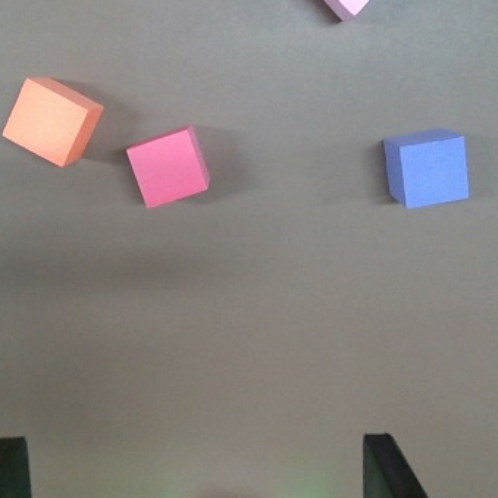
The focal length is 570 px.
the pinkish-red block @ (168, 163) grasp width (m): 0.064
